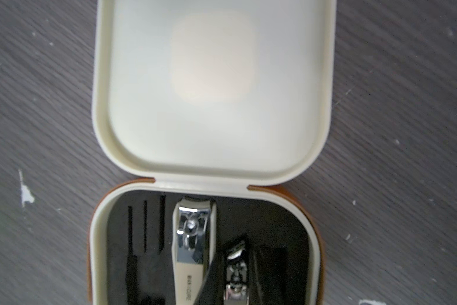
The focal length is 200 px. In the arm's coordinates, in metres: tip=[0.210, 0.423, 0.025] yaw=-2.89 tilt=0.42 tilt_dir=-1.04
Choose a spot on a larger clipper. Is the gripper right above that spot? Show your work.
Larger clipper: at (190, 245)
Spot straight below the gripper: (245, 260)
Error right in the picture ≈ -0.025 m
Error up in the picture ≈ 0.008 m
Picture right, in the arm's axes = (cos(yaw), sin(yaw)) = (cos(-2.89), sin(-2.89)) = (-0.969, -0.249)
Picture up, in the arm's axes = (-sin(yaw), cos(yaw)) = (0.249, -0.969)
Move = error right × picture right + error up × picture up = -0.025 × (-0.969, -0.249) + 0.008 × (0.249, -0.969) = (0.026, -0.002) m
Goal = tip + move = (0.210, 0.423) + (0.026, -0.002) = (0.236, 0.421) m
Length of the move = √(0.026² + (-0.002)²) = 0.026 m
Lined up (within 0.02 m)? 0.026 ≥ 0.02, so no
